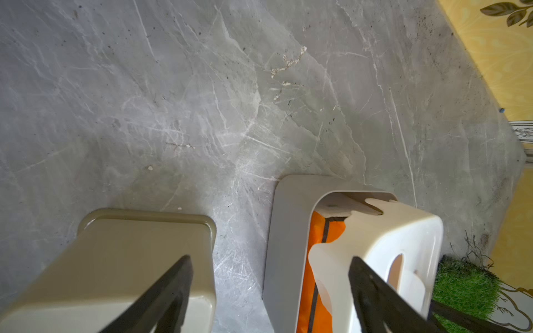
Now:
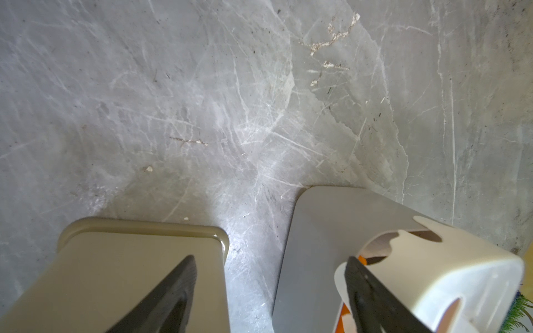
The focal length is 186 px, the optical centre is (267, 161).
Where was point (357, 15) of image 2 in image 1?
[304, 47]
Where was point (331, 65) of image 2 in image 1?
[289, 83]
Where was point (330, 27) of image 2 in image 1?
[284, 56]
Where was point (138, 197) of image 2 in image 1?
[141, 191]
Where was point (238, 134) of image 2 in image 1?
[219, 139]
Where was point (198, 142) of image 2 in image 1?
[188, 146]
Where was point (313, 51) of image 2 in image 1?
[273, 74]
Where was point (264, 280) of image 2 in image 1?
[249, 264]
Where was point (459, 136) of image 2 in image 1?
[406, 134]
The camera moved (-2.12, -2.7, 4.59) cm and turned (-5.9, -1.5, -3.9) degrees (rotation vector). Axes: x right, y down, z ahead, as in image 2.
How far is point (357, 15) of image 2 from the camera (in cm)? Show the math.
Match in image 1: (304, 47)
Lens distortion: small, but non-square pixels can throw off triangulation
Depth ≈ 17.5 cm
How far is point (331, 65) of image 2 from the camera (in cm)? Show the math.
Match in image 1: (289, 83)
Lens distortion: small, but non-square pixels can throw off triangulation
Depth ≈ 17.8 cm
